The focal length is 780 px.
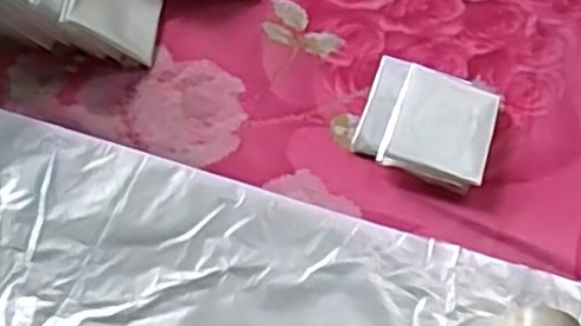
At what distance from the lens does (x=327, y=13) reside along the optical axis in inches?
22.35

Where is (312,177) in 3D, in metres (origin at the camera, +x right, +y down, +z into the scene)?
(0.014, 0.009, 0.483)

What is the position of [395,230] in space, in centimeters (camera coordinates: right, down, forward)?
(6.2, 3.9, 45.4)

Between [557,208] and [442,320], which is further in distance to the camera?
[557,208]

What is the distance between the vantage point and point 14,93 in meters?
0.508

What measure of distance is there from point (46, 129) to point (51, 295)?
11.7 centimetres

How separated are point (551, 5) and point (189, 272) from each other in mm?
344

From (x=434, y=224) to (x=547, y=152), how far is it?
3.84 inches

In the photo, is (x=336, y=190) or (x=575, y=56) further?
(x=575, y=56)

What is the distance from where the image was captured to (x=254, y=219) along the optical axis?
1.497 ft

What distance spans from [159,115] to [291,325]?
16.7 cm

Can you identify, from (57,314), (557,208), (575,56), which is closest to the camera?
(57,314)

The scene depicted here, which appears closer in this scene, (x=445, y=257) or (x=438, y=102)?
(x=445, y=257)

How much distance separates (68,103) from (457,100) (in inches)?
9.88

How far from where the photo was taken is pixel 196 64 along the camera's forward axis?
52.7 cm

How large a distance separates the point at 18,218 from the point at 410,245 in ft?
0.734

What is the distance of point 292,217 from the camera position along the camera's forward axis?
1.501 ft

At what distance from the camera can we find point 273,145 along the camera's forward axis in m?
0.494

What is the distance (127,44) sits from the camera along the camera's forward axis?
52.2 cm

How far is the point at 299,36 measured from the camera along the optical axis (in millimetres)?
553

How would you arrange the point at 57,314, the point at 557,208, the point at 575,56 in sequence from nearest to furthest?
the point at 57,314 < the point at 557,208 < the point at 575,56

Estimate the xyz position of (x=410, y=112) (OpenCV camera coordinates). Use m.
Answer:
(0.078, -0.033, 0.498)

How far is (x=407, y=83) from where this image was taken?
0.514m
